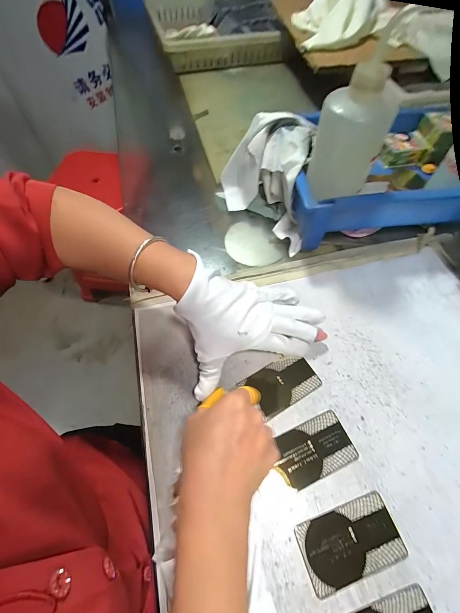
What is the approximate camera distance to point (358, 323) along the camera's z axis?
1.132 feet

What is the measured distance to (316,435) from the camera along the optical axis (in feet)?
0.919

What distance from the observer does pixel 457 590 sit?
22.6cm

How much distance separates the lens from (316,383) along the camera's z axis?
30.6cm

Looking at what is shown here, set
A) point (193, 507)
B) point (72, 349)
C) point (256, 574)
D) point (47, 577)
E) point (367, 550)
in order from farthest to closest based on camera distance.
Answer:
point (72, 349) > point (367, 550) > point (256, 574) > point (193, 507) > point (47, 577)

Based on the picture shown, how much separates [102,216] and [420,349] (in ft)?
1.246

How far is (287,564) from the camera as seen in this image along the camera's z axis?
0.757 feet

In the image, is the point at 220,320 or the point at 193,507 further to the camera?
the point at 220,320

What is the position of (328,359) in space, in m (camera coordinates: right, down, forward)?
(0.114, 0.061, 0.321)

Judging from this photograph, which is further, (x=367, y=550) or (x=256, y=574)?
(x=367, y=550)

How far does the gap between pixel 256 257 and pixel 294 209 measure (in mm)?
88

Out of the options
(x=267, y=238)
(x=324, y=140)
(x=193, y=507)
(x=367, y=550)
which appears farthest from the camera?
(x=267, y=238)

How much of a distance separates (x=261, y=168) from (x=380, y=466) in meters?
0.384

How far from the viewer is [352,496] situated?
255 millimetres

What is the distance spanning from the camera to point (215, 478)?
0.641 feet

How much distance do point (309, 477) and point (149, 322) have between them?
23.7 centimetres

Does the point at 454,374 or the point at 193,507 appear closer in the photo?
the point at 193,507

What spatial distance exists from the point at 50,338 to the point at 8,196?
113.3cm

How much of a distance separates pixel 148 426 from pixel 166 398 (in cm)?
3.1

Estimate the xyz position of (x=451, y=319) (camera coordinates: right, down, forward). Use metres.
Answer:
(0.279, 0.016, 0.349)

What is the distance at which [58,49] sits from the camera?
1173mm

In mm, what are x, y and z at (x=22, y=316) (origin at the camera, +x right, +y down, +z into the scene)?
(-924, 44, 1233)

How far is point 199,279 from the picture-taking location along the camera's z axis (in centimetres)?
25.9
